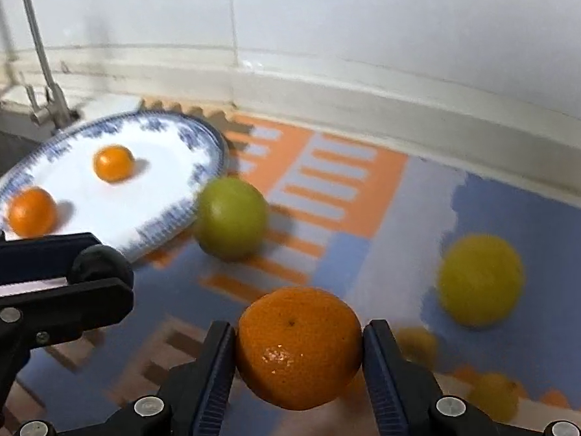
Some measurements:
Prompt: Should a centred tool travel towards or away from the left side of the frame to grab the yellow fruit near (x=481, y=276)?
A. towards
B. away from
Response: B. away from

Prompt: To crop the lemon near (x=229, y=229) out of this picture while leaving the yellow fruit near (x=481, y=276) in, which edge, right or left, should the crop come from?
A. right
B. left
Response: B. left

